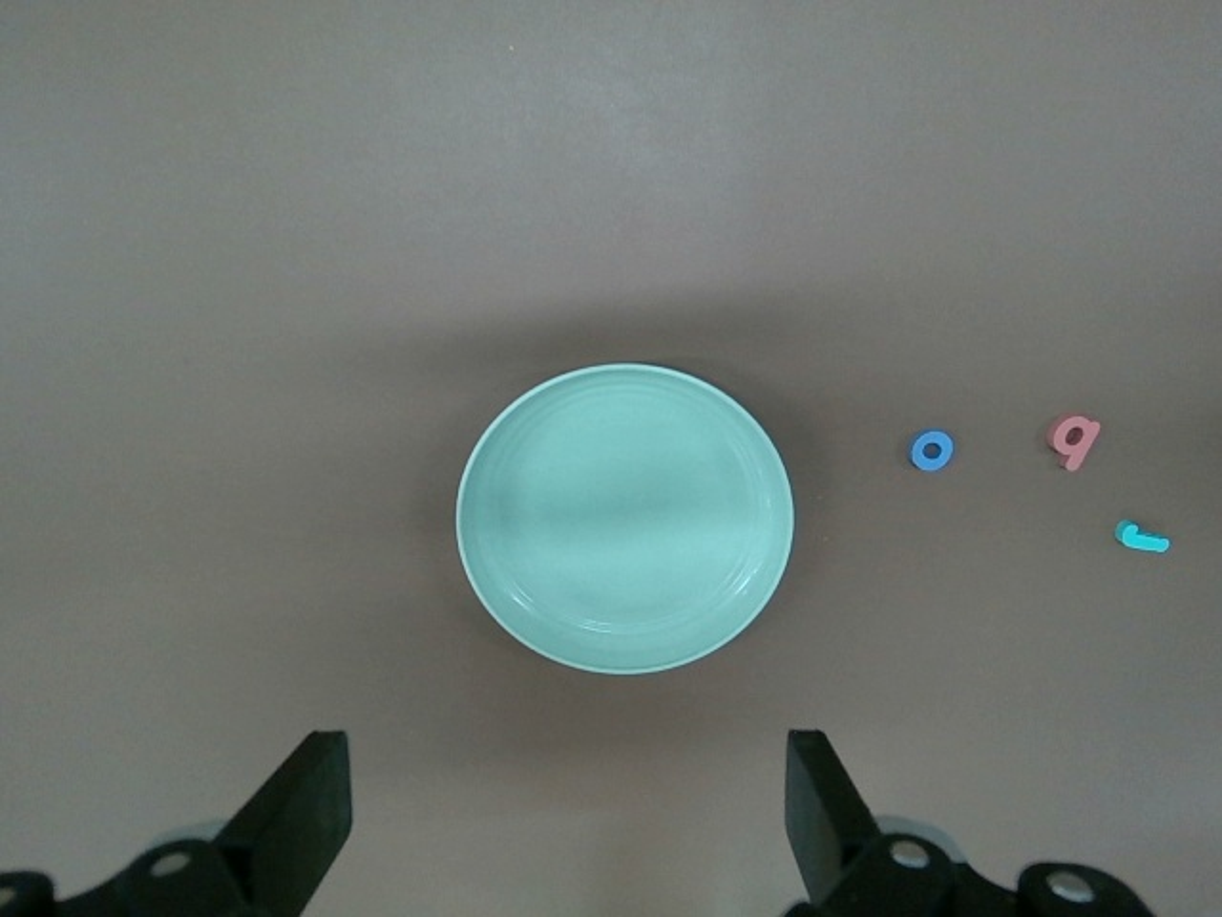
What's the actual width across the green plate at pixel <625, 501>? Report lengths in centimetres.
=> I'd say 19.5cm.
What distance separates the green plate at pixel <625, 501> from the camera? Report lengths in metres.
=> Its depth is about 0.452m.
